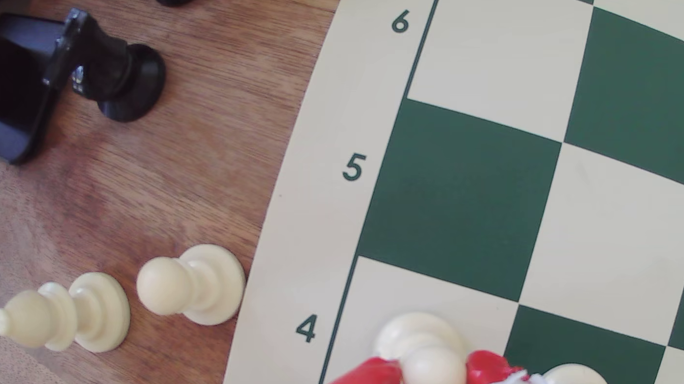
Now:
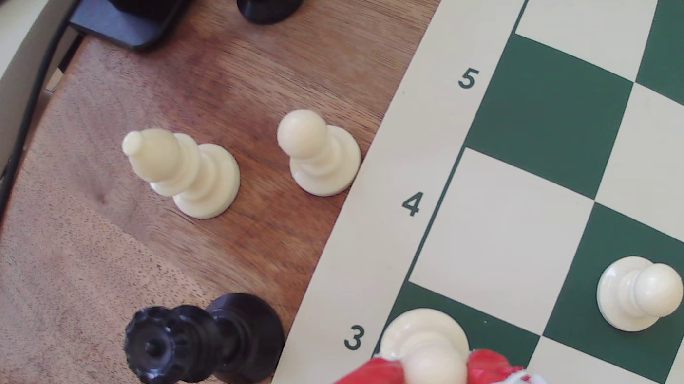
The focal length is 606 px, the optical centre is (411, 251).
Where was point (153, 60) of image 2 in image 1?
[31, 172]
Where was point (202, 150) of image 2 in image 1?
[83, 285]
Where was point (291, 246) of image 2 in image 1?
[191, 379]
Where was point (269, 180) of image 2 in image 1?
hidden
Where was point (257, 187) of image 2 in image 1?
[147, 316]
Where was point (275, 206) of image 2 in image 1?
[168, 336]
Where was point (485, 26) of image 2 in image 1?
[371, 93]
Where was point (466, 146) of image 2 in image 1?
[360, 254]
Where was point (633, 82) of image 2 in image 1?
[561, 142]
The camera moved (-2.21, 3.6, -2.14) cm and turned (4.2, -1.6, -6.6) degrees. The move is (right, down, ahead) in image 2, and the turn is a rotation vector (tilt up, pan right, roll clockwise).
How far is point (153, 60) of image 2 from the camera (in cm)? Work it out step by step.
In image 1: (31, 172)
Lens distortion: too large to triangulate
Estimated depth ≈ 16.6 cm
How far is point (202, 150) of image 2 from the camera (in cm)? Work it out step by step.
In image 1: (83, 285)
Lens distortion: too large to triangulate
Estimated depth ≈ 15.3 cm
